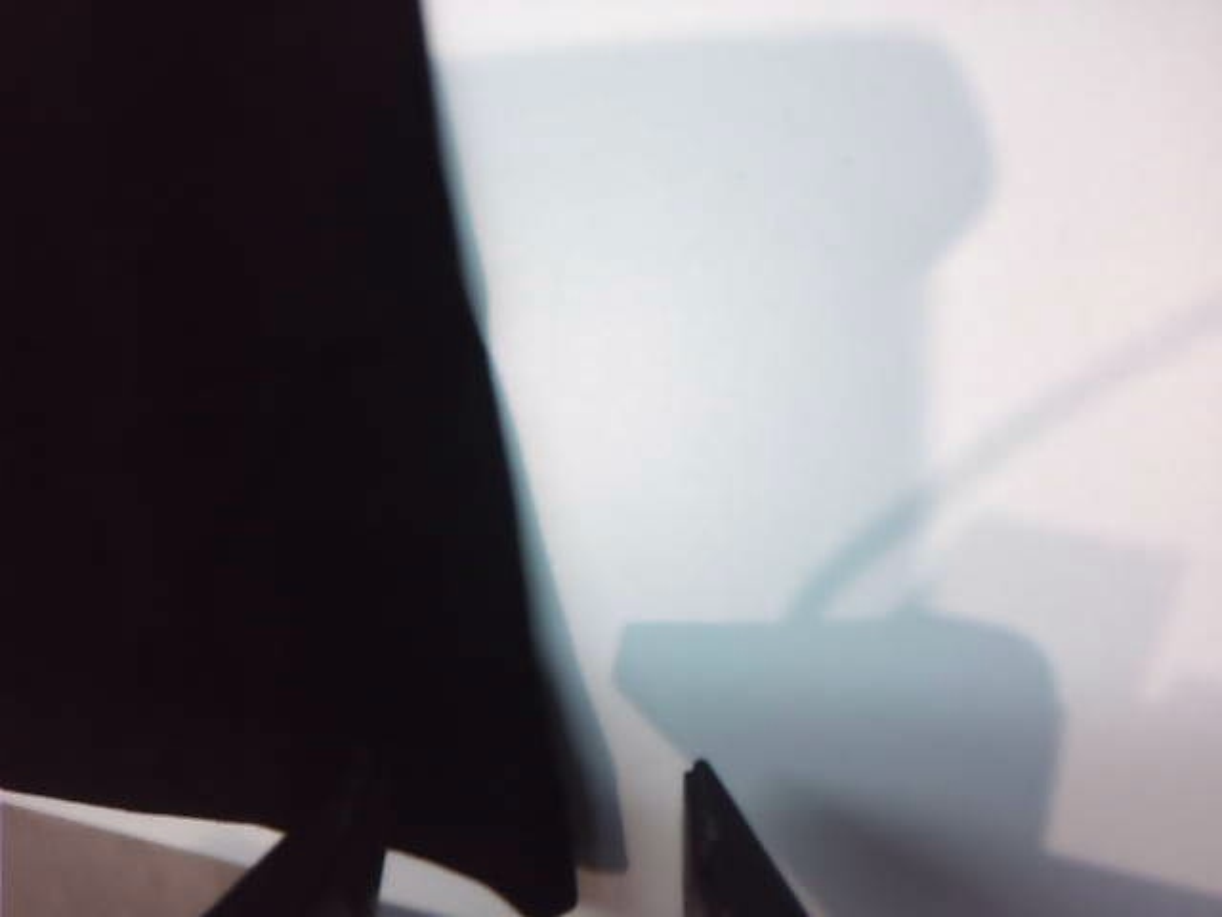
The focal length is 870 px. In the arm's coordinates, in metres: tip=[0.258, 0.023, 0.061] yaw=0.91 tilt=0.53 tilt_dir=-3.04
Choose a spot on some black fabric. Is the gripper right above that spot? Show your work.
Black fabric: pixel (260, 574)
Going straight down, the gripper lands at: (659, 667)
Error right in the image ≈ -0.073 m
Error up in the image ≈ 0.006 m
Image right, in the arm's axes = (cos(yaw), sin(yaw)) = (cos(0.91), sin(0.91)) = (0.614, 0.790)
Image up, in the arm's axes = (-sin(yaw), cos(yaw)) = (-0.790, 0.614)
Move = error right × image right + error up × image up = -0.073 × (0.614, 0.790) + 0.006 × (-0.790, 0.614) = (-0.050, -0.054) m
Goal = tip + move = (0.258, 0.023) + (-0.050, -0.054) = (0.208, -0.031) m
Length of the move = √((-0.050)² + (-0.054)²) = 0.074 m
Lined up (within 0.02 m)? 0.074 ≥ 0.02, so no
